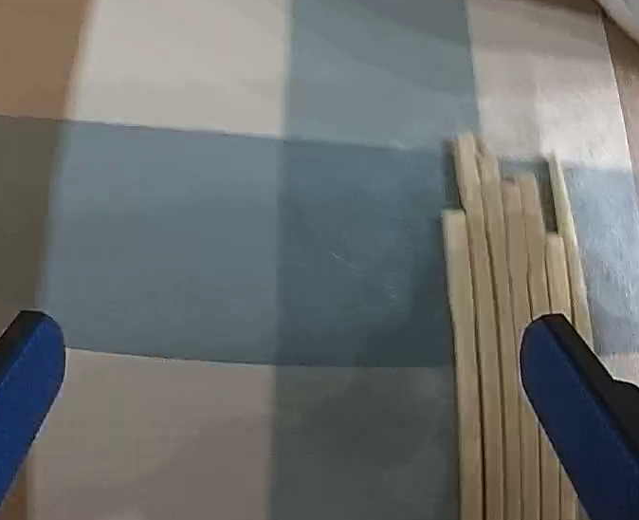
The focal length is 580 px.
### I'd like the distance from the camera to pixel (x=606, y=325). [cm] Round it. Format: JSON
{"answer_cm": 17}

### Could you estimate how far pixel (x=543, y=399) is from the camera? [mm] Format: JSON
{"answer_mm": 110}

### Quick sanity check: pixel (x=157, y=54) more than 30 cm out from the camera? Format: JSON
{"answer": false}

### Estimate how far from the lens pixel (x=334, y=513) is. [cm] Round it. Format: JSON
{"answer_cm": 15}

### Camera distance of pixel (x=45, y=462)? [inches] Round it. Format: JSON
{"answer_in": 5}

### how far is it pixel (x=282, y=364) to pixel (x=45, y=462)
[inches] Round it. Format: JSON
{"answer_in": 3}

